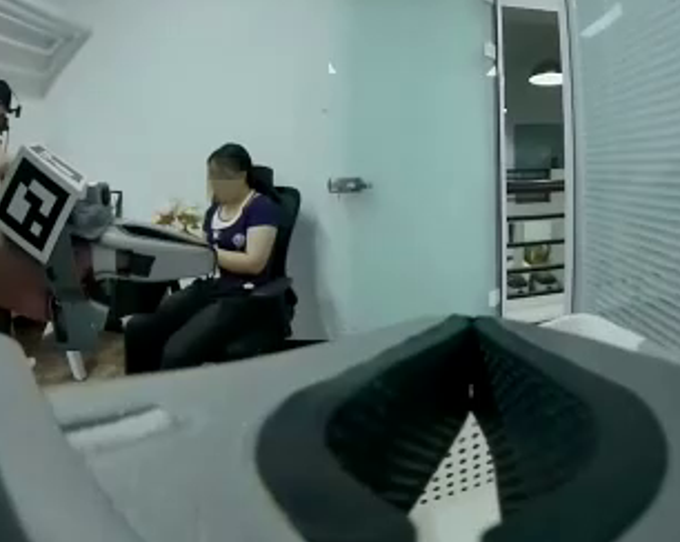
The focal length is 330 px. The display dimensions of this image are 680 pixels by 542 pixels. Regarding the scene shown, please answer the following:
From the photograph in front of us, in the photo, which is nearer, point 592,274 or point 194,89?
point 592,274

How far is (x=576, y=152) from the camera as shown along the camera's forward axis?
27.36 inches

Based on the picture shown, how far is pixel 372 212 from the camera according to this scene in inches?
74.68

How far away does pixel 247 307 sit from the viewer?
1.59m

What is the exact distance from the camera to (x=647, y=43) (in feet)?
1.12

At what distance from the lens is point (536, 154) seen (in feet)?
7.23

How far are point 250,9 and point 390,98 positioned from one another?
106.9cm

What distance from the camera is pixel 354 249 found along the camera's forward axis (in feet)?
6.55

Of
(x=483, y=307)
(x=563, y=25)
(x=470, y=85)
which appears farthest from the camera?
(x=483, y=307)

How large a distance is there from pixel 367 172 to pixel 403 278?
2.116ft

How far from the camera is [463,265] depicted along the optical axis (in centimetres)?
186.8

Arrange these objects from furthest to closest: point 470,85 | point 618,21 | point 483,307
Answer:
point 483,307 > point 470,85 > point 618,21

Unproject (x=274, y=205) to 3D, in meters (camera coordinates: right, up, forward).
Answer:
(-0.329, 0.308, 1.719)

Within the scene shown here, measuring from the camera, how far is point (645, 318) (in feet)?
1.73

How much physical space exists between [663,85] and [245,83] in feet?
6.78

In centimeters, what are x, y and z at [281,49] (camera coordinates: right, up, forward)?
(-42.9, 122.2, 174.3)

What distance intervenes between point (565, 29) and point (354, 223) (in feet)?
4.87

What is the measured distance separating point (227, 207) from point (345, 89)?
878mm

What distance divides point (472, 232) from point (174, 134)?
6.329ft

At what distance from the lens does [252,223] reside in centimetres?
164.9

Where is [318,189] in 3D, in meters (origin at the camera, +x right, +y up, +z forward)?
(-0.131, 0.447, 1.936)

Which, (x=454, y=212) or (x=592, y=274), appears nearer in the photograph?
(x=592, y=274)
